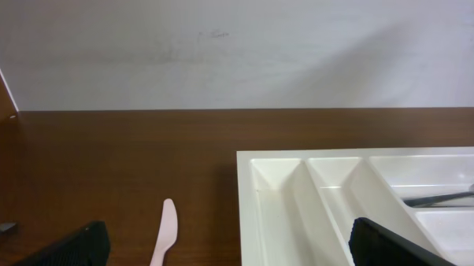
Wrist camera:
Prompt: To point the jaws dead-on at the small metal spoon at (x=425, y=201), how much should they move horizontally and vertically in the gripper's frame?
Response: 26.3cm right / 15.1cm down

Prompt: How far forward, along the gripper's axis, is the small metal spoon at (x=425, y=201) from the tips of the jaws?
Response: 20.3cm

